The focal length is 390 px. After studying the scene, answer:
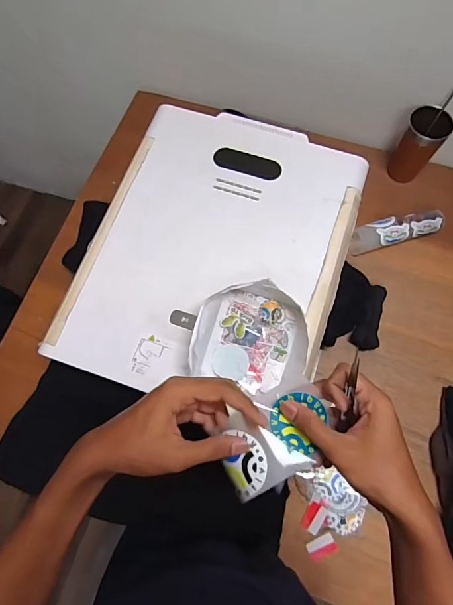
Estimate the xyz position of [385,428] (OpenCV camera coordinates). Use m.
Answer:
(0.139, 0.110, 0.342)

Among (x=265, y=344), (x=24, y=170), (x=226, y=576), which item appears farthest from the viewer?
(x=24, y=170)

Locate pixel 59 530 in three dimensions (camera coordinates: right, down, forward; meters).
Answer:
(-0.139, 0.190, 0.327)

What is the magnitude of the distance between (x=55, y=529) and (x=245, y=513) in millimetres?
417

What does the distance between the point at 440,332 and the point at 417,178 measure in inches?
13.78

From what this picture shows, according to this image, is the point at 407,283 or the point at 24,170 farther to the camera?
the point at 24,170

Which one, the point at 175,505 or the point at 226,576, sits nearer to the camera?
the point at 226,576

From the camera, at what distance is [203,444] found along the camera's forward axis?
35.0cm

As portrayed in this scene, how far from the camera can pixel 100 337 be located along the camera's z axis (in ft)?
1.970

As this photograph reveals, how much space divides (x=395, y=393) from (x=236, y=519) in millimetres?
366

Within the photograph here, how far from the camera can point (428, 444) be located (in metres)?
0.705

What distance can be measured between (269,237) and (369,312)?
0.833ft

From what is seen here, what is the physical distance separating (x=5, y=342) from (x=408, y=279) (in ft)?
2.690

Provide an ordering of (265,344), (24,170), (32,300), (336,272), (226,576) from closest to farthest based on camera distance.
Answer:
1. (226,576)
2. (265,344)
3. (336,272)
4. (32,300)
5. (24,170)

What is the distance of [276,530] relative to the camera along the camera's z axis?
65.5 cm

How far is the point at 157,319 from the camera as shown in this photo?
609 mm

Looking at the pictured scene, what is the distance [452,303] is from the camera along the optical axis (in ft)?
2.554

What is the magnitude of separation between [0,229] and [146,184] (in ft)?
4.726

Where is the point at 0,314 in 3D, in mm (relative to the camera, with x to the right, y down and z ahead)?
(-606, 31, 1053)

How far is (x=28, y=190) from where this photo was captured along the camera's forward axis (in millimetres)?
1855

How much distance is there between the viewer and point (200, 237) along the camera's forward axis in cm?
66.3

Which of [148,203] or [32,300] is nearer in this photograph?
[148,203]

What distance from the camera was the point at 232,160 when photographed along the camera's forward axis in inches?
27.50
